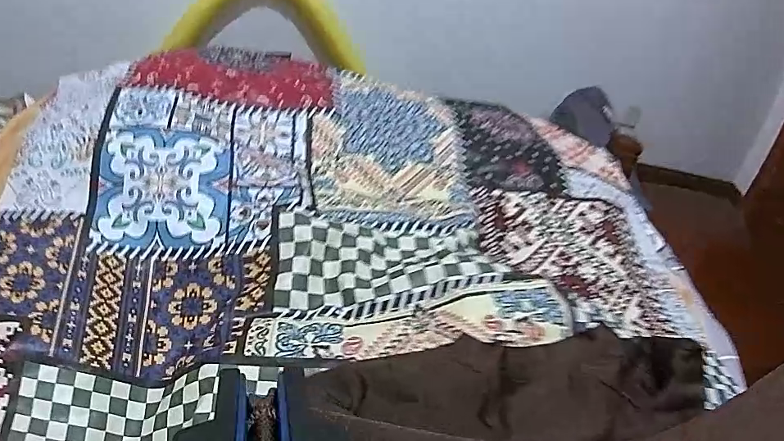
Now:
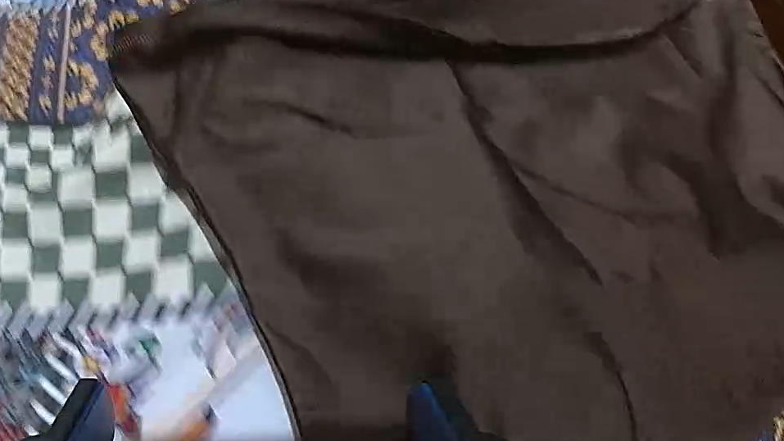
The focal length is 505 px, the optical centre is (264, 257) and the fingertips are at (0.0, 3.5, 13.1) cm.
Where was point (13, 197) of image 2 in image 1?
[94, 436]
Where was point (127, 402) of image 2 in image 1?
out of view
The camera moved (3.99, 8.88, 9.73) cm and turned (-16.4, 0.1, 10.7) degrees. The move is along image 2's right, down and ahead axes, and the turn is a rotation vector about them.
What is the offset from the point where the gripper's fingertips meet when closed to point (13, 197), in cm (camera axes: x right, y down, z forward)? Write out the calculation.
In image 1: (94, 436)
Lens distortion: too large to triangulate
Estimated depth: about 27.2 cm
Right of the camera: about -14.9 cm
Down from the camera: about -3.6 cm
Offset = (right, down, depth) - fingertips = (-14.9, -3.6, 27.2) - (0.0, 3.5, 13.1) = (-14.9, -7.1, 14.1) cm
Would the fingertips close on that exact spot? no
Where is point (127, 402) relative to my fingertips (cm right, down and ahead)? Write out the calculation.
In image 1: out of view, so can't triangulate
Estimated depth: about 15.7 cm
Right of the camera: about -4.5 cm
Down from the camera: about 4.8 cm
Offset = (right, down, depth) - fingertips = (-4.5, 4.8, 15.7) - (0.0, 3.5, 13.1) = (-4.5, 1.3, 2.6) cm
Would the fingertips close on that exact spot? no
